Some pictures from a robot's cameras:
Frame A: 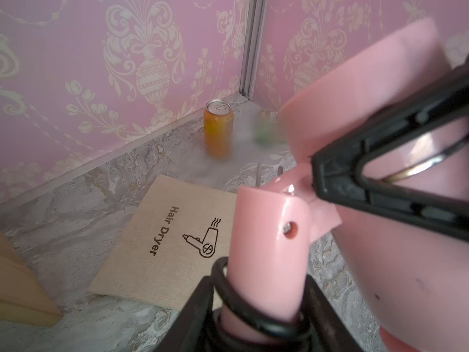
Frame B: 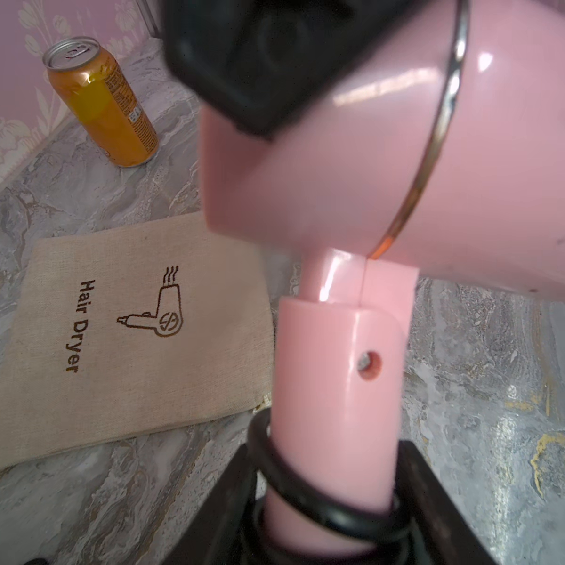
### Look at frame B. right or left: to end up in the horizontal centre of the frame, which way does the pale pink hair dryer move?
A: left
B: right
A

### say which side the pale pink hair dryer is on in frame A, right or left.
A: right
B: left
A

